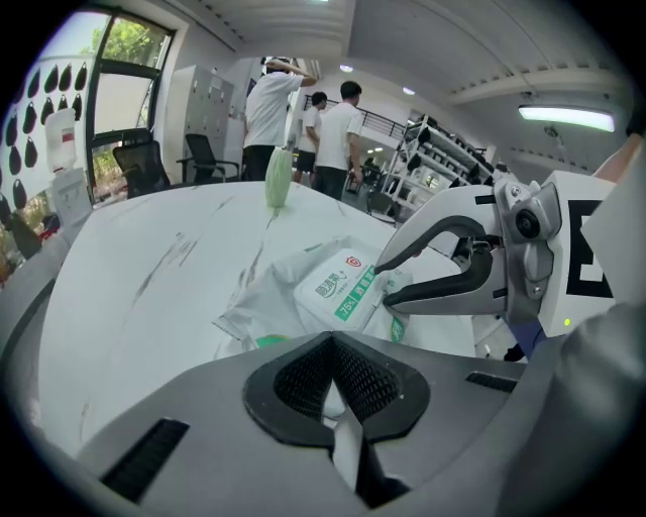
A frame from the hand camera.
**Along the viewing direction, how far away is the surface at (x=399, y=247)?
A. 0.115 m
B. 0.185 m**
A. 0.115 m

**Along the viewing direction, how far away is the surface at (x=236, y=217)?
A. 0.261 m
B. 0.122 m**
A. 0.261 m

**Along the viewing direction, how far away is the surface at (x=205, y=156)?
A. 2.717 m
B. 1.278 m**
B. 1.278 m

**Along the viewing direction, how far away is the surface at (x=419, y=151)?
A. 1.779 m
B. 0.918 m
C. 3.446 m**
A. 1.779 m

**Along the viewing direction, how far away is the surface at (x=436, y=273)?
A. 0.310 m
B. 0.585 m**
A. 0.310 m

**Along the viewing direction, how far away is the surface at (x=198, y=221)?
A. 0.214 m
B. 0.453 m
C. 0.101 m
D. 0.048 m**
A. 0.214 m

